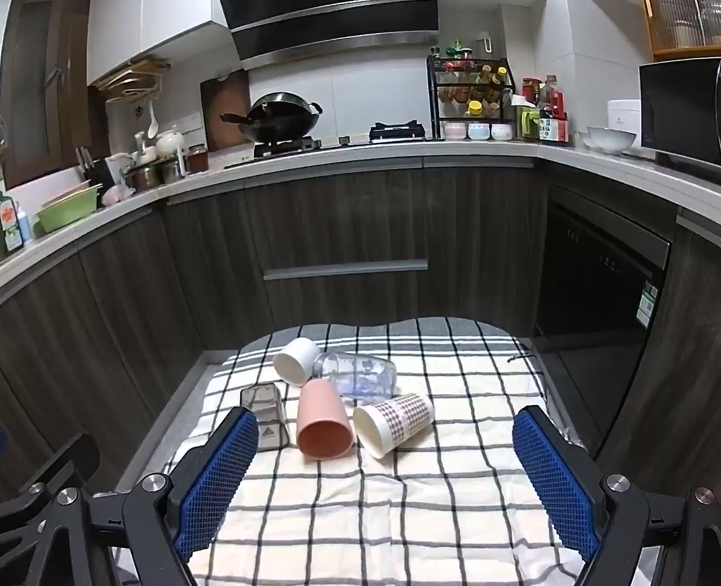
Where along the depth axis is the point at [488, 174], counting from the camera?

100.5 cm

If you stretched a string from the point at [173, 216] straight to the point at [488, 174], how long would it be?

113.7 cm

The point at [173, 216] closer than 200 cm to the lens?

yes

